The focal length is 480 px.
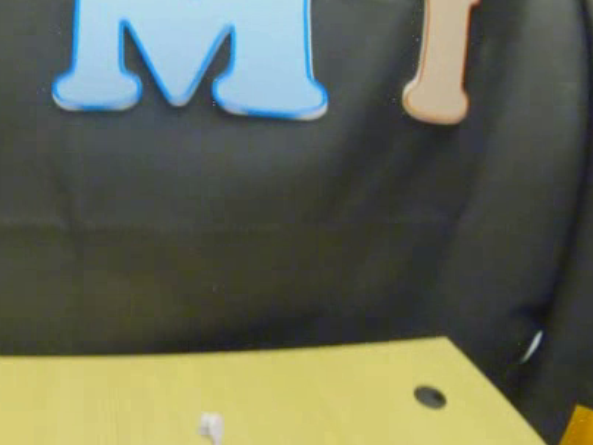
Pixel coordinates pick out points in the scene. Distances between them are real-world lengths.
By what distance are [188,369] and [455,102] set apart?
24.64 inches

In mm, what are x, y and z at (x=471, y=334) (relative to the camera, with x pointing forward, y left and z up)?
(934, -390, -239)

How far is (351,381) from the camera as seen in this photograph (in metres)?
0.607

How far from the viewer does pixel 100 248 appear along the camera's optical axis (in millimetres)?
585

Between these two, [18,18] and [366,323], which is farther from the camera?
[366,323]

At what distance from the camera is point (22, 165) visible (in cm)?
51.2

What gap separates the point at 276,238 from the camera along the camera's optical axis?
27.06 inches

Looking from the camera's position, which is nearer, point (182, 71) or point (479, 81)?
point (182, 71)

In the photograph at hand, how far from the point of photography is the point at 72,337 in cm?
59.9

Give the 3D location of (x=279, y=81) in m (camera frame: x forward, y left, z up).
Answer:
(0.603, 0.009, 0.209)

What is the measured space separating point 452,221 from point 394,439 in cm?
45.1

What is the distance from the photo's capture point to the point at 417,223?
2.576ft

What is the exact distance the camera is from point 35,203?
532mm

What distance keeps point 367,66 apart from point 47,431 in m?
0.676

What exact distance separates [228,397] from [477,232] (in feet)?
1.924

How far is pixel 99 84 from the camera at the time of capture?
51.4cm

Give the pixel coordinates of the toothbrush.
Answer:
(212, 432)
